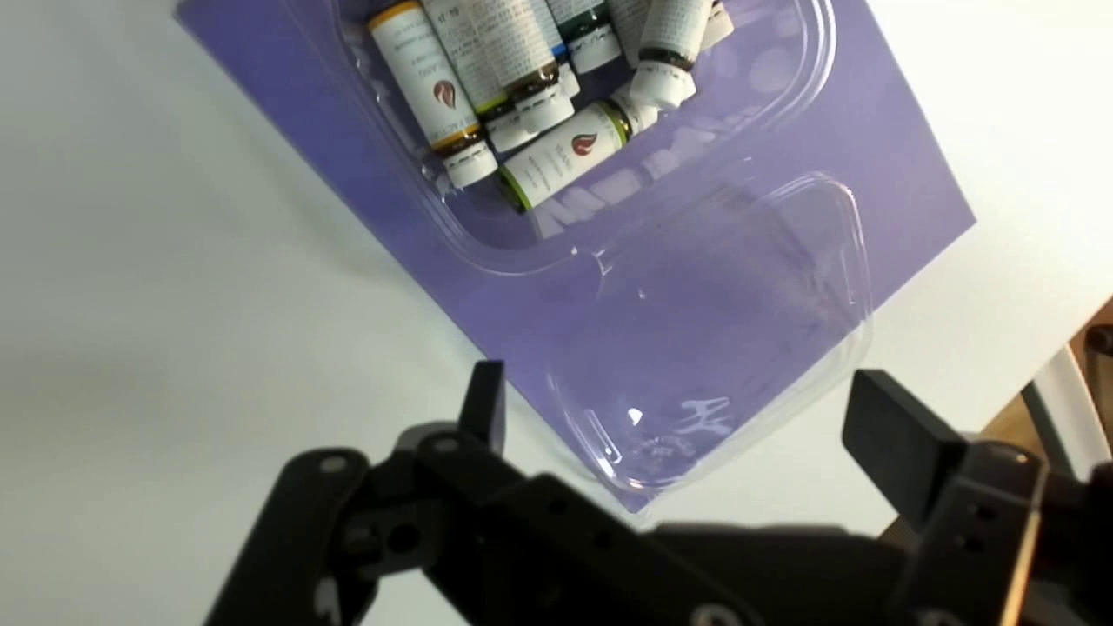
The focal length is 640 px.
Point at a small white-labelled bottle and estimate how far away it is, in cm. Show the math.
Location: (539, 111)
Edge pixels: (495, 70), (548, 46)
Span in pixels = √((548 − 495)² + (70 − 46)²) = 58 px
Physical span ≈ 2.3 cm
Depth = focal length × physical span ÷ span in pixels = 640 × 2.3 ÷ 58 = 25.4 cm
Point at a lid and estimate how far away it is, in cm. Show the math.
Location: (473, 163)
Edge pixels: (448, 176), (492, 154)
Span in pixels = √((492 − 448)² + (176 − 154)²) = 49 px
Physical span ≈ 2.1 cm
Depth = focal length × physical span ÷ span in pixels = 640 × 2.1 ÷ 49 = 27.4 cm
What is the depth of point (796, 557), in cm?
9.1
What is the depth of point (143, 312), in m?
0.284
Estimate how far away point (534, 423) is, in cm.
34.0
